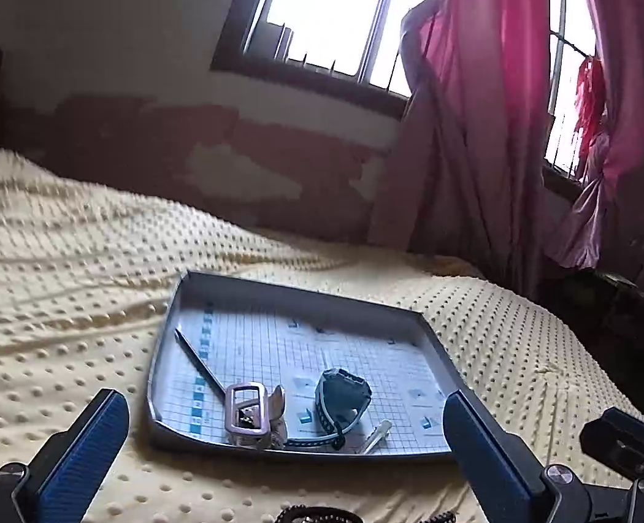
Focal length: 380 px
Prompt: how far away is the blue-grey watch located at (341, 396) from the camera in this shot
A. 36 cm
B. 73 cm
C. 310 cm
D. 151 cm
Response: A

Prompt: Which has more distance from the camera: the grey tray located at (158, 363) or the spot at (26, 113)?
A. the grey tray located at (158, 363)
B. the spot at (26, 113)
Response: B

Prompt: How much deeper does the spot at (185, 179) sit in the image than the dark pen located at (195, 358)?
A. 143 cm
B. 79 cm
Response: B

